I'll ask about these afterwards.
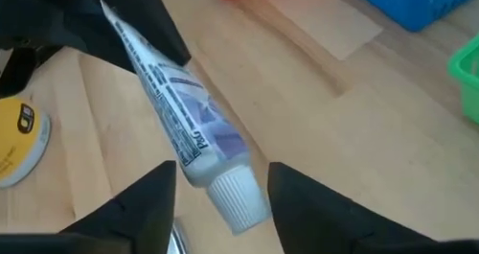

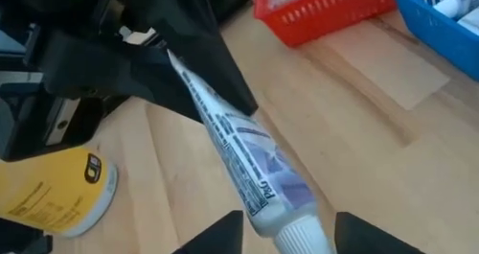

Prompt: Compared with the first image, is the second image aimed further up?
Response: Yes

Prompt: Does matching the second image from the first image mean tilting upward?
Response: Yes

